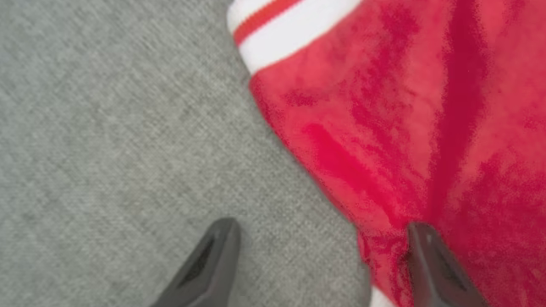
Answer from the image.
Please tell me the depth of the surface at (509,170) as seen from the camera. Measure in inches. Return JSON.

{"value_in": 3.3}

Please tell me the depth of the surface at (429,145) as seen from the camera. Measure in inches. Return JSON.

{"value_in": 3.5}

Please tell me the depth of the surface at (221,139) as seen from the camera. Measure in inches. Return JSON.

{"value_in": 3.7}

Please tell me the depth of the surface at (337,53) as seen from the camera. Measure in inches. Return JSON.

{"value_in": 3.7}

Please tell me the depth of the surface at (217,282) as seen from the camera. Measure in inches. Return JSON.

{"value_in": 3.2}

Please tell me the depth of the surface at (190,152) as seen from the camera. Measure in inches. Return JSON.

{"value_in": 3.8}

